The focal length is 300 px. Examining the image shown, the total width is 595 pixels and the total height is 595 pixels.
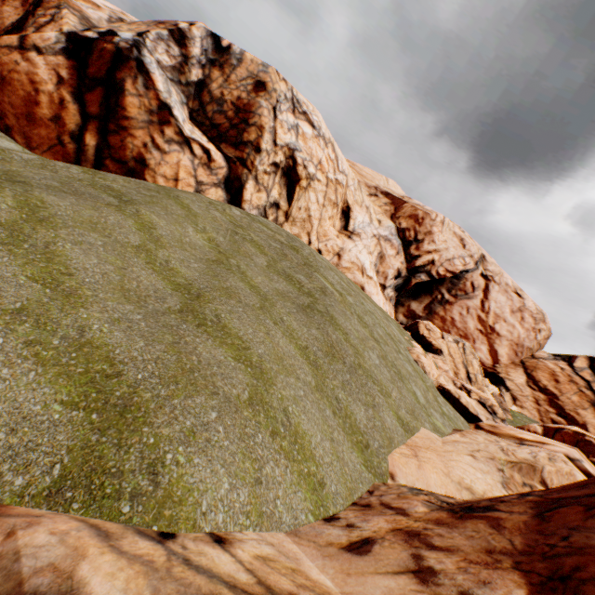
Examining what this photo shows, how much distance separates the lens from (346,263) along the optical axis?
1157 inches

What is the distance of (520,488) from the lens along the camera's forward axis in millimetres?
8875

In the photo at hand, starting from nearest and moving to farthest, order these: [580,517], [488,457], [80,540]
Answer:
[80,540] → [580,517] → [488,457]

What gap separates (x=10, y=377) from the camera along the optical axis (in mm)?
4043

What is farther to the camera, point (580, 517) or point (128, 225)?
point (128, 225)

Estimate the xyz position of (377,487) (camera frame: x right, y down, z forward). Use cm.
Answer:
(195, 461, 721)

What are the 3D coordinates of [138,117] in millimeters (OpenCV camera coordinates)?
(-9731, -10979, 18156)

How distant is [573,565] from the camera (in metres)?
3.07

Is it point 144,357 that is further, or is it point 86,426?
point 144,357

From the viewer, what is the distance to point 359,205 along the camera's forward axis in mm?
32688

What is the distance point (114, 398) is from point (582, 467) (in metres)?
18.4

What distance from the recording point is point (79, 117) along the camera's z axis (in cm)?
1814

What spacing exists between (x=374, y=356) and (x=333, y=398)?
184 inches

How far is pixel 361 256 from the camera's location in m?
31.0

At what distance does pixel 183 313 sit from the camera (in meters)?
7.45

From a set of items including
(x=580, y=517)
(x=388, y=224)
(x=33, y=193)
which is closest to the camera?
(x=580, y=517)

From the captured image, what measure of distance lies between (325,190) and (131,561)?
86.5ft

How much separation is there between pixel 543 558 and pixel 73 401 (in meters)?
6.19

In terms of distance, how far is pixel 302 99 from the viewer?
77.7 ft

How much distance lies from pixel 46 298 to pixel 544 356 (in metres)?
49.7

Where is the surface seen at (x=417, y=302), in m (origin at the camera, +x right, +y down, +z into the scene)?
(15.53, 0.66, 38.38)

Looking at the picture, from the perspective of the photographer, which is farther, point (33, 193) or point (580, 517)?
point (33, 193)

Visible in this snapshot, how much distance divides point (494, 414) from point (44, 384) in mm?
22108
